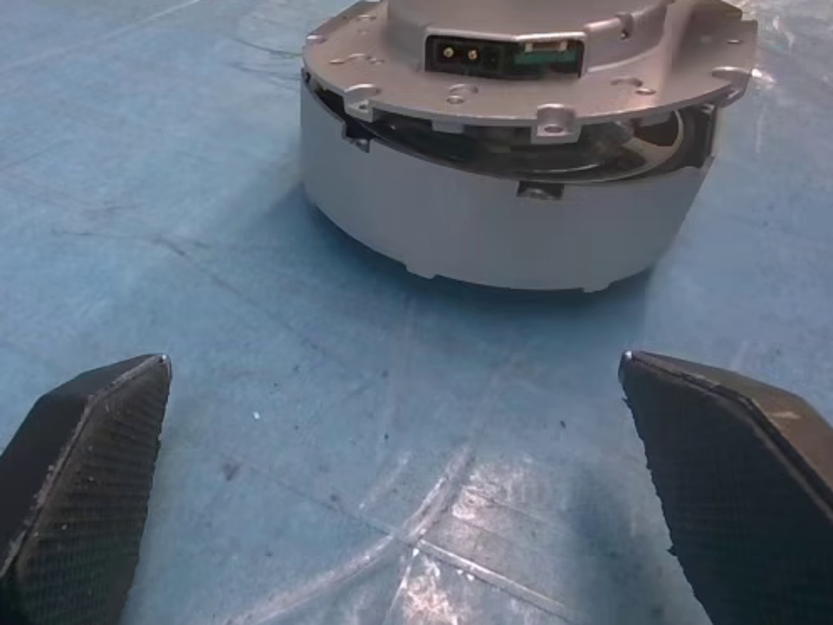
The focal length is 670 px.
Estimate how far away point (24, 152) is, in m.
0.176
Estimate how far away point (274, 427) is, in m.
0.113
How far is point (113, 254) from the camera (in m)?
0.145
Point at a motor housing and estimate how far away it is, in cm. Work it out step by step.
Location: (508, 220)
Opposite edges: (301, 173), (747, 83)
Apparent span = sqrt((747 - 301)^2 + (173 - 83)^2) = 455 px
True span: about 8.2 cm
Distance = focal length * true span / apparent span = 670 * 8.2 / 455 = 12.1 cm
